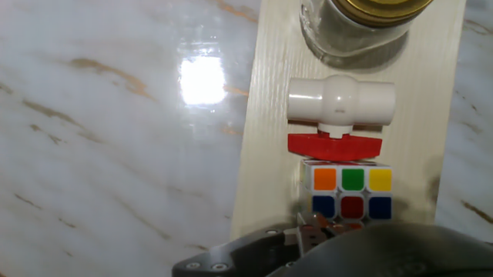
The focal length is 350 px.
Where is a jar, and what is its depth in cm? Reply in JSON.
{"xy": [348, 26], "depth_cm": 22.3}
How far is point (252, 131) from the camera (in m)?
0.290
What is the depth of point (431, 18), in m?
0.290
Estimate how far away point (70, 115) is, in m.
0.418
